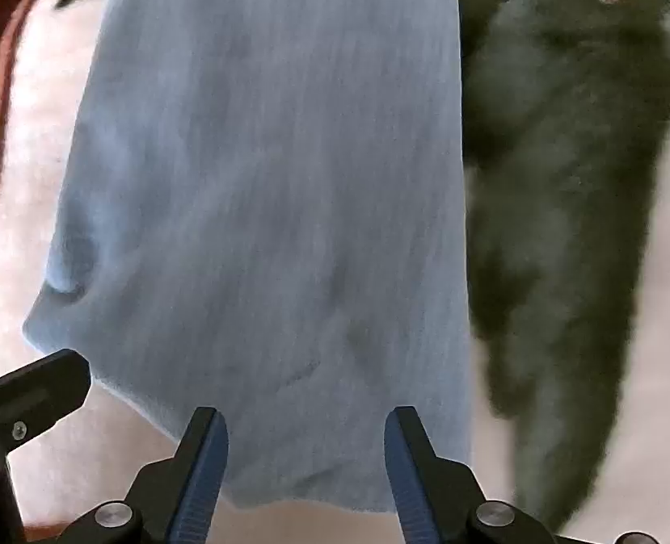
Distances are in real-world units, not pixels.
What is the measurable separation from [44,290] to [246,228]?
90mm

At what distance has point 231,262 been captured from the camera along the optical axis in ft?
0.513

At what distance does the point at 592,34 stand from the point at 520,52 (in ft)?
0.120

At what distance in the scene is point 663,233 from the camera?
15.8 centimetres

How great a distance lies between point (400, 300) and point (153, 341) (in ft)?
0.268

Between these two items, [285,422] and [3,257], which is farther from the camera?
[3,257]

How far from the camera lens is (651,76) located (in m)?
0.168

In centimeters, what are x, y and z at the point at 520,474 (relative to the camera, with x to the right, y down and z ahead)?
(6.8, 7.2, 16.2)

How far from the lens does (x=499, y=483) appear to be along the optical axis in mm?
163

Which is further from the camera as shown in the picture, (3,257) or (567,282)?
(3,257)

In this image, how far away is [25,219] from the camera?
226 mm

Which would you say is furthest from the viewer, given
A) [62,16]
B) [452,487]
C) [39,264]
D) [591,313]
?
[62,16]

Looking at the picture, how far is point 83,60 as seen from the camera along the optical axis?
0.243 m

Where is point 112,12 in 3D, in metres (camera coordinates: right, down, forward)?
(-0.098, -0.118, 0.186)

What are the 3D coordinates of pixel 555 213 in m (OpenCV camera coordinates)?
(0.081, -0.022, 0.170)

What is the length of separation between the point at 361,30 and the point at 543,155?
8.2 cm

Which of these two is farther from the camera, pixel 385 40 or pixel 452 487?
pixel 385 40

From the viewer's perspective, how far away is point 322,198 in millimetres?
149

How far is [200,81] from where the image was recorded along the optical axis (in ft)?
0.553

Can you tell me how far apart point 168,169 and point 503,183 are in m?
0.122

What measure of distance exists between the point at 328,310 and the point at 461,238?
0.044 metres

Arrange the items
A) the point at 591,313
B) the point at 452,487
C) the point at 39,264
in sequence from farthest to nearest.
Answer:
1. the point at 39,264
2. the point at 591,313
3. the point at 452,487

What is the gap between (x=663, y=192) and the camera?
0.524ft
